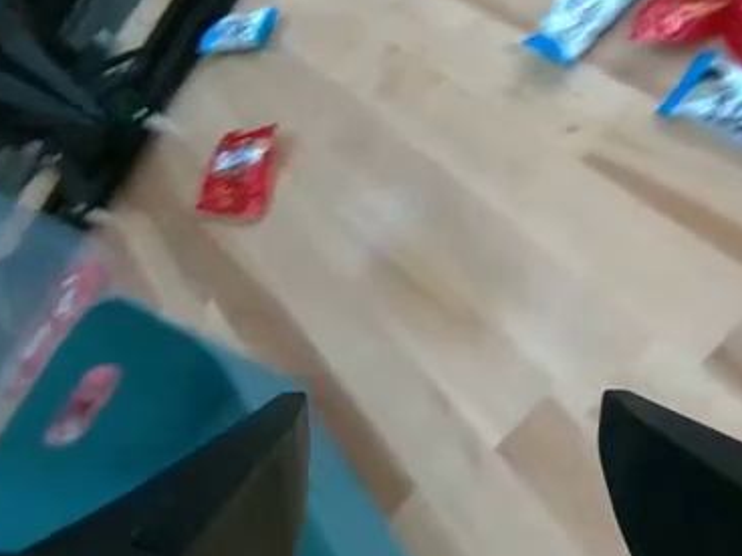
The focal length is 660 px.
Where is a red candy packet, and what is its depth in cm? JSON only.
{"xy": [234, 188], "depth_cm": 50.4}
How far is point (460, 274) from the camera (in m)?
0.356
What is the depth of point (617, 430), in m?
0.099
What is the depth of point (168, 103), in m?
0.609
